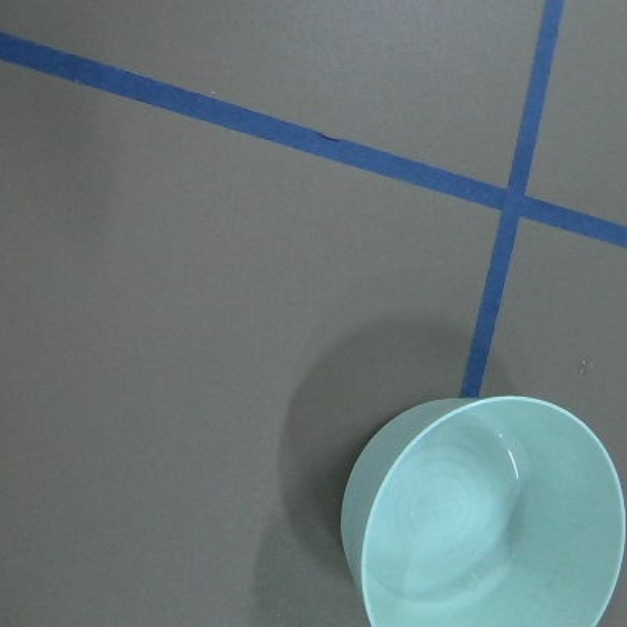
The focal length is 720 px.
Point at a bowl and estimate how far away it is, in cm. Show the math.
Position in the image: (486, 514)
Edge pixels: (343, 511), (624, 511)
Apparent size = 624 - 343 = 281 px
Physical size ≈ 11.4 cm
Distance = focal length × physical size / apparent size = 720 × 11.4 / 281 = 29.2 cm
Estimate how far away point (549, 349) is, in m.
0.334
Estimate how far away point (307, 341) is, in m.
0.305
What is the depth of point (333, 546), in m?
0.312
